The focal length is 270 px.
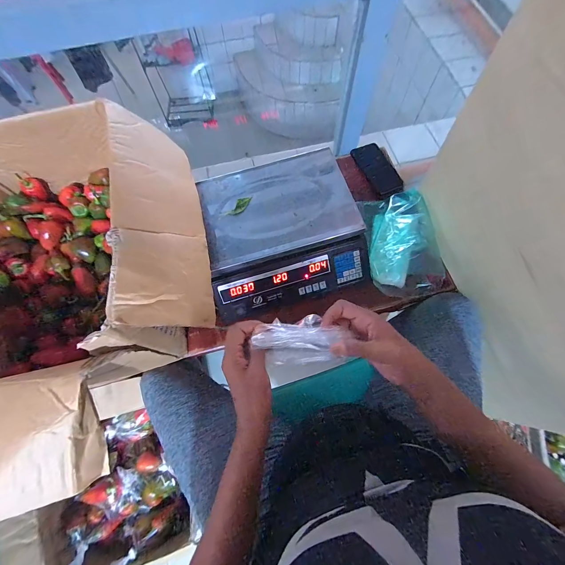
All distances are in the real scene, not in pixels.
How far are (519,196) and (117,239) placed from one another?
59.1cm

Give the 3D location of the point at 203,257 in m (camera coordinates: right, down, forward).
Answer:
(-0.138, -0.043, 0.466)

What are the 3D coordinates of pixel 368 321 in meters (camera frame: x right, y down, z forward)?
(0.106, 0.048, 0.332)

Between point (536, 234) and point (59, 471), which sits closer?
point (59, 471)

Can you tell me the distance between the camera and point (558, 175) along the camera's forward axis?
336 mm

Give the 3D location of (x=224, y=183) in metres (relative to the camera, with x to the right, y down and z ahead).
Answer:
(-0.131, -0.223, 0.601)

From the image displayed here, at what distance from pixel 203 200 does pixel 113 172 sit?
18.6 centimetres

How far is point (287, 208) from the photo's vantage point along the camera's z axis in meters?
0.573

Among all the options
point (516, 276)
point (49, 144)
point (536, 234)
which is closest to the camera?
point (536, 234)

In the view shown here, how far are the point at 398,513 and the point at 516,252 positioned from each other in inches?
16.18

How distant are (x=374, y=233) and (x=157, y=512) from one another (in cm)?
88.3

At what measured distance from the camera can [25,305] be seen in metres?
0.545

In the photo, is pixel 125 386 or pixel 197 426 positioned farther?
pixel 125 386

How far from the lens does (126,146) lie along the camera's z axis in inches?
18.36

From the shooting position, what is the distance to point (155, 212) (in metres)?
0.445

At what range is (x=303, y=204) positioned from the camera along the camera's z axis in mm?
572

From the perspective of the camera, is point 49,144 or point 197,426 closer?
point 197,426

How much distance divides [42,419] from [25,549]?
0.494m

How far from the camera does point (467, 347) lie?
0.486 metres

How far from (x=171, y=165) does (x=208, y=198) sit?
9.8 cm

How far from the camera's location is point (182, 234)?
45.7 cm

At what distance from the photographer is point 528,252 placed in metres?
0.407

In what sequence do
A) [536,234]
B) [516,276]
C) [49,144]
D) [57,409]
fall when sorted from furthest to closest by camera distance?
[49,144] > [516,276] > [536,234] > [57,409]
